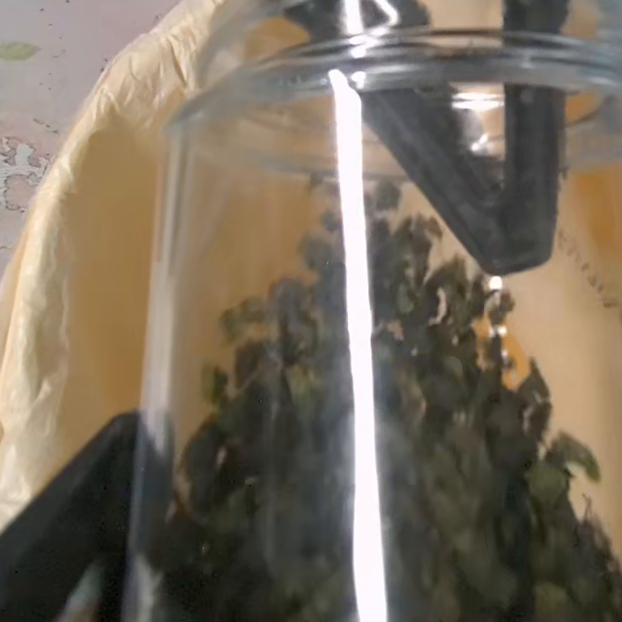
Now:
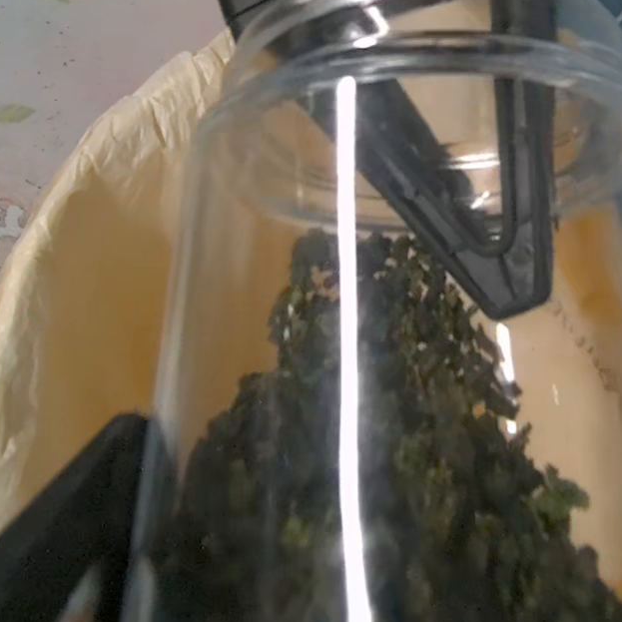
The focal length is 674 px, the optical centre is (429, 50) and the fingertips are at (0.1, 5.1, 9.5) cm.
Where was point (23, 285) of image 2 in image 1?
[48, 227]
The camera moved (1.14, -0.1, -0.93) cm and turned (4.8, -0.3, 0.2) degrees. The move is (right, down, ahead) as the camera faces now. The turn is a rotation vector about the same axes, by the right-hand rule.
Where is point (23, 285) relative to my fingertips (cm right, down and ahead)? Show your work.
Same point in image 1: (48, 227)
Lens distortion: small
Corrected for the turn = (48, 227) rotated by (-4.8, 0.3, -0.2) degrees = (43, 290)
Parallax in x = 43 - 23 = 20 px
Pixels from centre = 43 - 429 = -386 px
Depth = (focal length * move right - pixels from centre * move ahead) / parallax = (674 * 1.14 - (-386) * (-0.93)) / 20 = (768.36 - 358.98) / 20 = 409.38 / 20 = 20.5 cm
Right of the camera ≈ -12.4 cm
Down from the camera ≈ 6.6 cm
From the fingertips = (right, down, depth) - fingertips = (-12.4, 6.6, 20.5) - (0.1, 5.1, 9.5) = (-12.5, 1.5, 11.0) cm
Is that point where the fingertips would close? no
